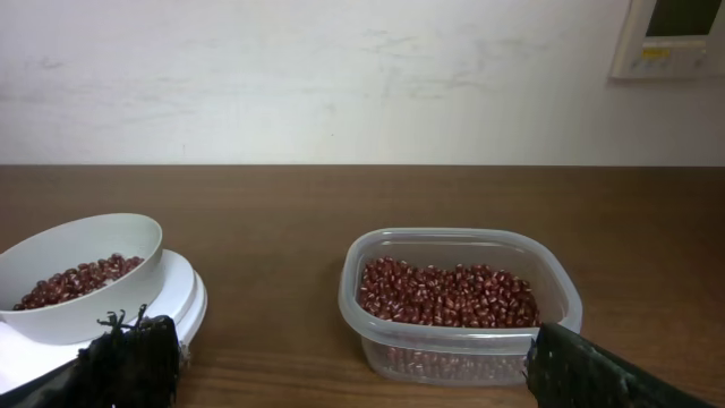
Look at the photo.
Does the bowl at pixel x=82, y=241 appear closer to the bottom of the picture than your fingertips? No.
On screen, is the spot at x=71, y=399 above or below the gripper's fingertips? Below.
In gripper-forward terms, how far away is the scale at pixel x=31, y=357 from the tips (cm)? 11.4 cm.
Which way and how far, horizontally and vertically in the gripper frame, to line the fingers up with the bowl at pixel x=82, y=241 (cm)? 24.8 cm left and 9.5 cm down.
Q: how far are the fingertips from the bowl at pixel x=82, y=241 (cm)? 33.7 cm.
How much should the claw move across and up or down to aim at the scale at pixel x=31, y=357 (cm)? 23.1 cm left and 13.3 cm down.
